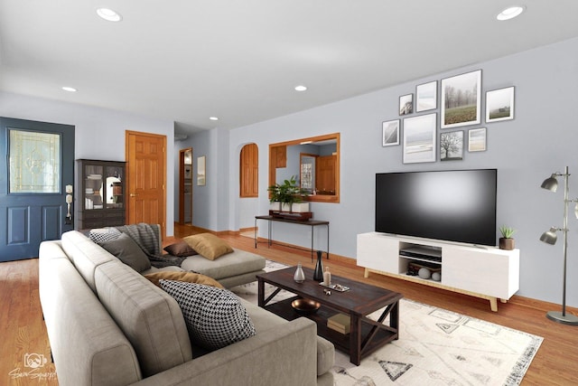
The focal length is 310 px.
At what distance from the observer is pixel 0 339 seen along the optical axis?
2.36 m

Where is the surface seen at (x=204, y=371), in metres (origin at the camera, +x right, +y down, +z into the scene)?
(-0.28, 0.59, 1.04)

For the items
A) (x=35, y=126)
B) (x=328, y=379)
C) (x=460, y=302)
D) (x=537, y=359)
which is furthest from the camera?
(x=35, y=126)

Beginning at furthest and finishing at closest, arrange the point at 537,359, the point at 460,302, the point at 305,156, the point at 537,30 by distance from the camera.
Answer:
the point at 305,156, the point at 460,302, the point at 537,30, the point at 537,359

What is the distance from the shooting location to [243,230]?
800 cm

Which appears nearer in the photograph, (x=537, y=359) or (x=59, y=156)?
(x=537, y=359)

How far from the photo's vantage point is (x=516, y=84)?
325cm

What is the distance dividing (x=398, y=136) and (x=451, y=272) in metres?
1.84

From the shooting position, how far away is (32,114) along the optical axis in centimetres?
501

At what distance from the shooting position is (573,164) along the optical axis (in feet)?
9.60

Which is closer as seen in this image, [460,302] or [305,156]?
[460,302]

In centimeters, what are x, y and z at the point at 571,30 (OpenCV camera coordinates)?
(250, -144, 279)

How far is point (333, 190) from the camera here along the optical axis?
866 centimetres

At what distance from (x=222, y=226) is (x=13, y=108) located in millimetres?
4308

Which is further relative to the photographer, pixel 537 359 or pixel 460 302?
pixel 460 302

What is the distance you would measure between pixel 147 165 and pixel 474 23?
5707mm

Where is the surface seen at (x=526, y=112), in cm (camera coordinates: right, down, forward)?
(241, -82, 319)

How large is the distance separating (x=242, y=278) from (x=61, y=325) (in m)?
2.05

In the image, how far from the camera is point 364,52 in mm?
3262

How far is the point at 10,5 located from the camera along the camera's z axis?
8.07ft

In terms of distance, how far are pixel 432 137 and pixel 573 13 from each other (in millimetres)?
1633

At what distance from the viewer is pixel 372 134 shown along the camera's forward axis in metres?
4.55

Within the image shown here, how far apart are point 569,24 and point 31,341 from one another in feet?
16.5
